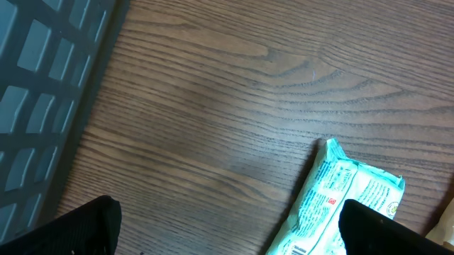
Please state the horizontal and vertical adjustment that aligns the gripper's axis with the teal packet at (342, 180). Right by 9.2 centimetres and down by 4.5 centimetres
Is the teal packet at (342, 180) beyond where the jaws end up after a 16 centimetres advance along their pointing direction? Nope
